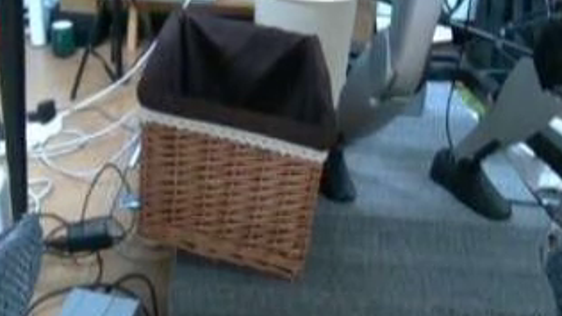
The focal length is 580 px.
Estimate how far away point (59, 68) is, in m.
2.151
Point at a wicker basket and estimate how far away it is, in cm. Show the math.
Pixel: (227, 191)
Edges: (141, 173), (312, 216)
Size in pixels = √((312 - 141)² + (216 - 173)²) = 176 px
True size ≈ 28.7 cm
Depth = focal length × true size / size in pixels = 580 × 28.7 / 176 = 94.6 cm
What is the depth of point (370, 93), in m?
1.046
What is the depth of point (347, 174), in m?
1.235
